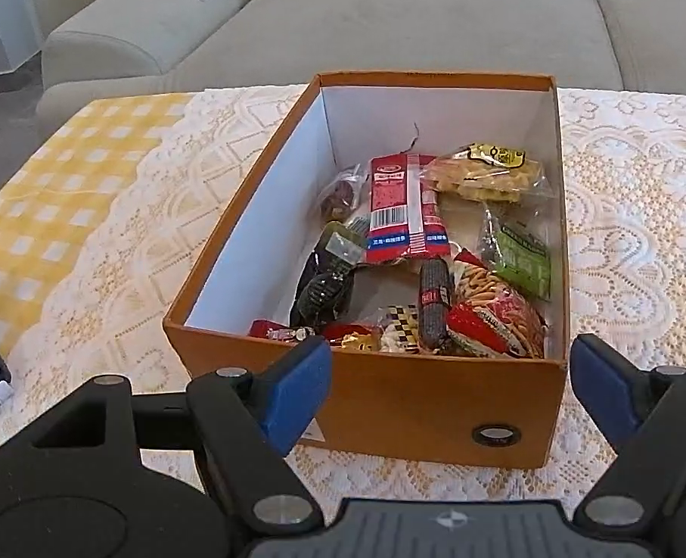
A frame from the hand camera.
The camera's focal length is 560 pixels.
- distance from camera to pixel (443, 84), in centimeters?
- around 46.2 centimeters
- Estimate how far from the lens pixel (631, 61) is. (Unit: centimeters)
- around 69.5 centimeters
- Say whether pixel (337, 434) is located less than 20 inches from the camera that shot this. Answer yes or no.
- yes
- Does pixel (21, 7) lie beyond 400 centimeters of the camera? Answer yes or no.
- no
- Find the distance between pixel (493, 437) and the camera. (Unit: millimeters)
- around 299 millimeters
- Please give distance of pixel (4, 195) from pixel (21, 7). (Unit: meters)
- around 1.988 meters
